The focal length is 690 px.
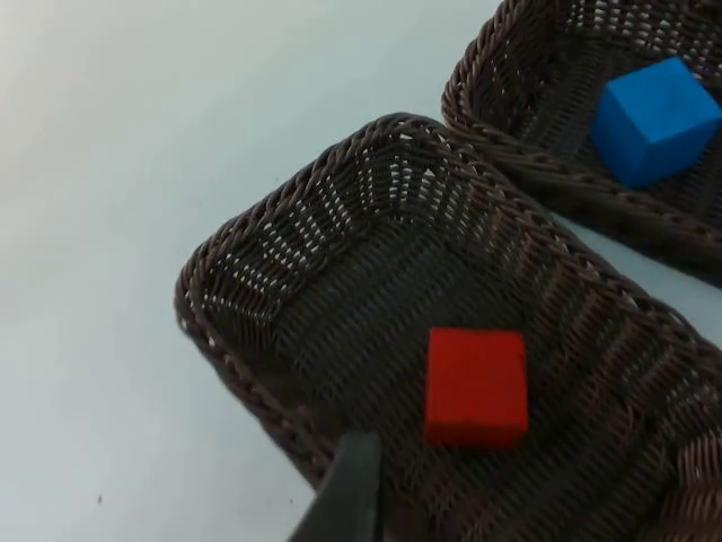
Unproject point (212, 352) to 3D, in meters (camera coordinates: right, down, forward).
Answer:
(-0.077, 0.033, 0.361)

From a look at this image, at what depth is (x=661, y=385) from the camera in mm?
365

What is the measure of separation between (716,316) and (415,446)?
20.0 cm

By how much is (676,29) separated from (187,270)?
1.165 ft

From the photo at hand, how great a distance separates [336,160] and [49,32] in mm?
299

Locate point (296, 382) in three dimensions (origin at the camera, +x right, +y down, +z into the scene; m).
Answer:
(-0.036, 0.053, 0.395)

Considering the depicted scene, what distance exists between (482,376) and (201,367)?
176mm

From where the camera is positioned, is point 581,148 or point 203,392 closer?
point 203,392

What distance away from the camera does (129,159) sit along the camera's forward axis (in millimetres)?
490

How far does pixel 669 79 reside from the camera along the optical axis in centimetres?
40.7

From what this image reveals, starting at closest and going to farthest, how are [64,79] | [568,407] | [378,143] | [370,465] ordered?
[370,465], [568,407], [378,143], [64,79]

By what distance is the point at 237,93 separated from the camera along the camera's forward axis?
0.51 metres

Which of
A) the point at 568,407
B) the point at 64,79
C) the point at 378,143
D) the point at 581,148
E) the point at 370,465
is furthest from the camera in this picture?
the point at 64,79

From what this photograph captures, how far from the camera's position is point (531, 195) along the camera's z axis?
40.9 cm

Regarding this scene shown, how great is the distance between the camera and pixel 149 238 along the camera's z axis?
1.516ft

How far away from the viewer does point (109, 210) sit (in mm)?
473

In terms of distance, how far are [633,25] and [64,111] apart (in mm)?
409

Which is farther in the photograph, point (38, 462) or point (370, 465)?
point (38, 462)

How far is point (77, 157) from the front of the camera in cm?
49.3

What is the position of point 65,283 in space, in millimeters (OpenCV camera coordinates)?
(-191, -4, 450)

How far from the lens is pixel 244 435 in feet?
1.32

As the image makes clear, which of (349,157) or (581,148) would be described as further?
(581,148)

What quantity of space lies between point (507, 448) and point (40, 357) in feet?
0.94
